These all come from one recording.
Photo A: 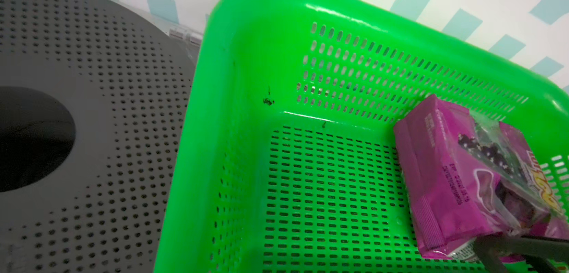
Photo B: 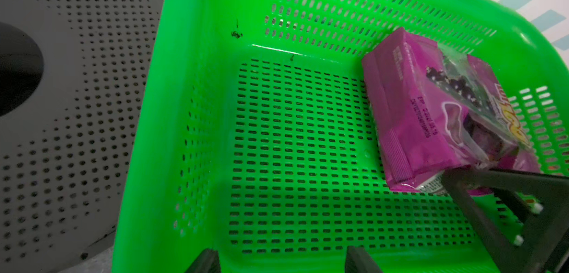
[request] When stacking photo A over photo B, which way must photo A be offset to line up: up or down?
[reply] Up
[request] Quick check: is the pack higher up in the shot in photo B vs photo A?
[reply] Yes
